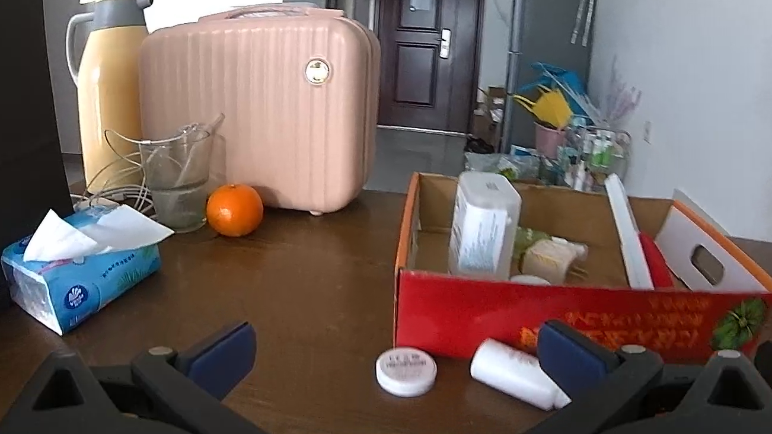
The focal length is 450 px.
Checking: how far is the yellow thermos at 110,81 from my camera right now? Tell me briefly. Roughly 20.1 inches from the viewpoint.
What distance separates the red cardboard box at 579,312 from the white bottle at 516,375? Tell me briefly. 2.5 inches
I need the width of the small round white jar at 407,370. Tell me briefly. Approximately 1.6 inches.
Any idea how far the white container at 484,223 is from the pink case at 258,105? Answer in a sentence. That's roughly 12.1 inches.
